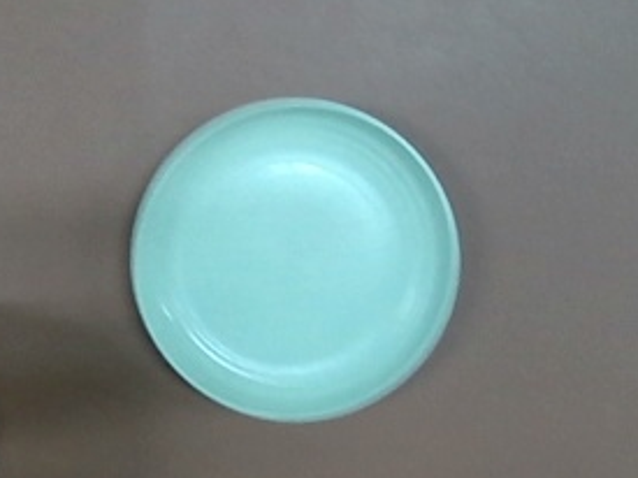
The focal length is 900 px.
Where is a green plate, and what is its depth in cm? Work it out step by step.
Location: (295, 235)
Endpoints: (149, 187), (441, 333)
Apparent span = √((441 - 149)² + (333 - 187)²) = 326 px
Actual span ≈ 20.4 cm
Depth = focal length · actual span / apparent span = 900 · 20.4 / 326 = 56.3 cm
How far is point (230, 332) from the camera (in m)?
0.58
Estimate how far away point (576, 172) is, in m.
0.56
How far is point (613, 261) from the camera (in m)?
0.57
